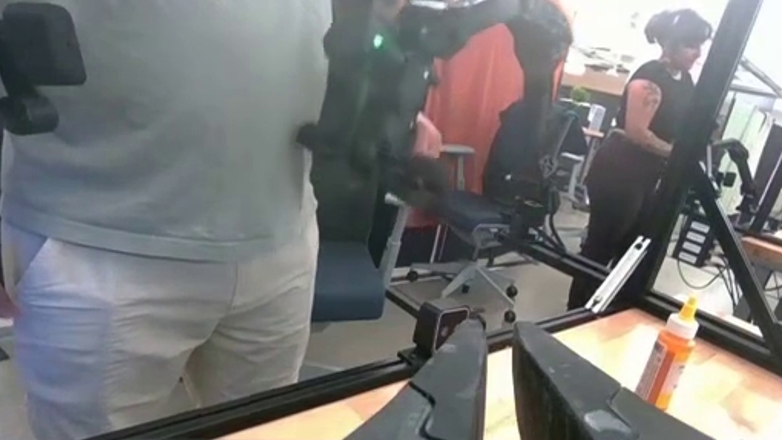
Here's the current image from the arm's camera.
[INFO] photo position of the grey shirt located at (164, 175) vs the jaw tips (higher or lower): higher
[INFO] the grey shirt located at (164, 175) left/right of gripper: left
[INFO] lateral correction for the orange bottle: right: 7.6 inches
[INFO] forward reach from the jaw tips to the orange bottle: 11.9 inches
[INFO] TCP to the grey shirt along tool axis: 13.0 inches
